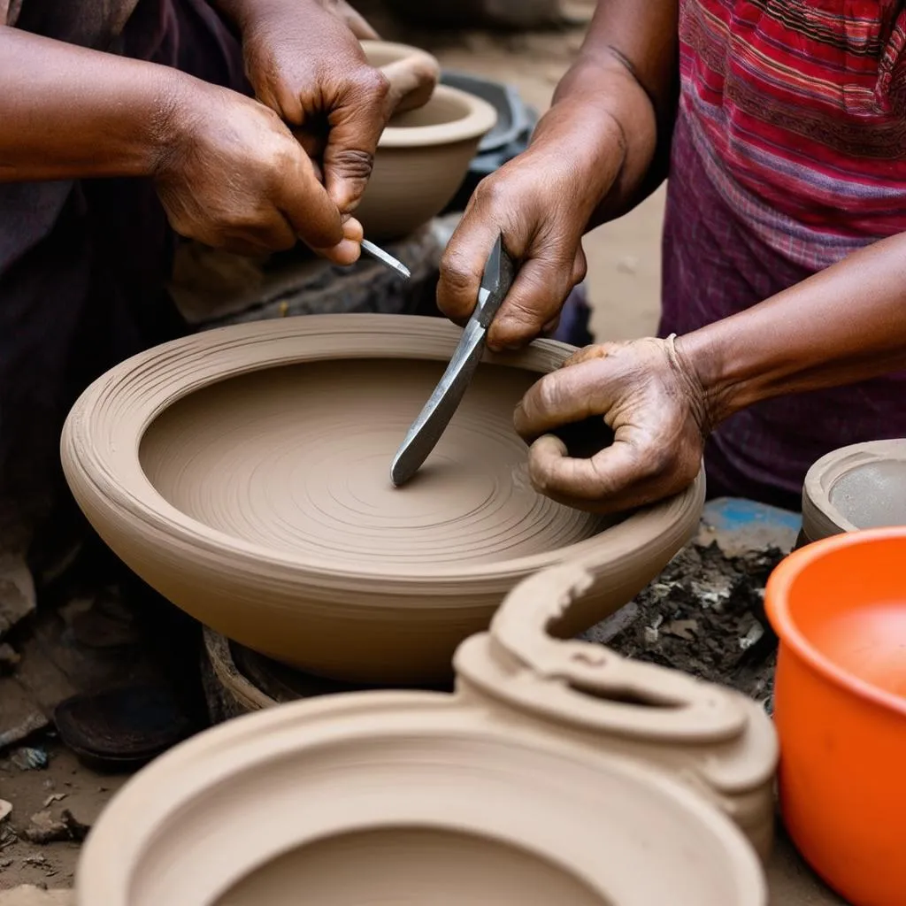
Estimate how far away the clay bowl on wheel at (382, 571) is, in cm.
107.4
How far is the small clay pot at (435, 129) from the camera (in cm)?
151.0
